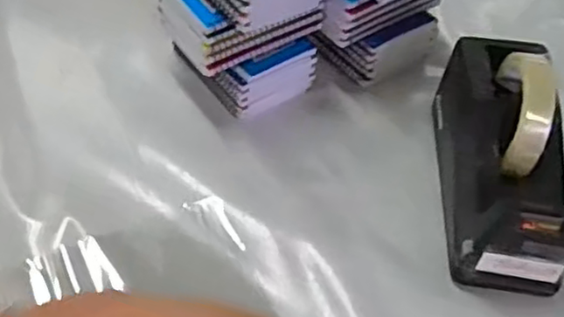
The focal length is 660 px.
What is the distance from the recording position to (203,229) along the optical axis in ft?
1.75

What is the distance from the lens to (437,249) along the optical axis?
56.7 centimetres

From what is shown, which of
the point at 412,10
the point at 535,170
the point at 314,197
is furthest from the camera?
the point at 412,10

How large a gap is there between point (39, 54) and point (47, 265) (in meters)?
0.26

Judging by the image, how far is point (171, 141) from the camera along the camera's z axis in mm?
602

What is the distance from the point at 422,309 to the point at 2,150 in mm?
383

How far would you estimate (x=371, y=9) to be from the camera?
2.027 ft

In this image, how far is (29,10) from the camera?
72.2 cm

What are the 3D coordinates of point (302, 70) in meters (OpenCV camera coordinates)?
(0.020, -0.086, 0.643)

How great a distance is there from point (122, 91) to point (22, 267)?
207mm

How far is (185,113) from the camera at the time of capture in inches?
24.83

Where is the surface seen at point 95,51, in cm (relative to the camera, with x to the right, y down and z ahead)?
(-20.0, -11.6, 68.8)

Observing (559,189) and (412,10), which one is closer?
(559,189)

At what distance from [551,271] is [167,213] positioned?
0.958 ft

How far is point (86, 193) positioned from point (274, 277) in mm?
178

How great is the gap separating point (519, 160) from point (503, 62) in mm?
102

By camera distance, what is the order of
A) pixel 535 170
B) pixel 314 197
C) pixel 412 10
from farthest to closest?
1. pixel 412 10
2. pixel 314 197
3. pixel 535 170

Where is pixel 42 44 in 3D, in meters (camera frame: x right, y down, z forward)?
(-0.256, -0.122, 0.675)

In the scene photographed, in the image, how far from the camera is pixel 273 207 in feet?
1.87

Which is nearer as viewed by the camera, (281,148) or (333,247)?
(333,247)

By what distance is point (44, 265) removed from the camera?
0.51 meters

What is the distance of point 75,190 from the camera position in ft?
1.82

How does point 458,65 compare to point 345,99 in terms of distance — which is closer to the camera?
point 458,65
